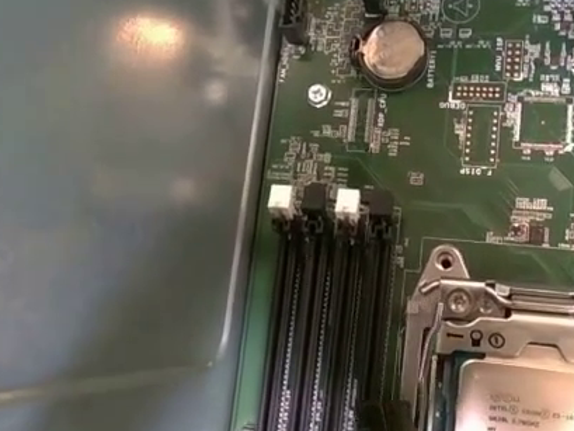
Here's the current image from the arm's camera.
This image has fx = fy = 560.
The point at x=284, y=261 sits 0.176 metres from the camera.
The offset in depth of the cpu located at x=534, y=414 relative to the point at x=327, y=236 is -0.029 metres.
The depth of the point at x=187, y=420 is 0.155 metres.
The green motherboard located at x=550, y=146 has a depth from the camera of 0.162 metres.
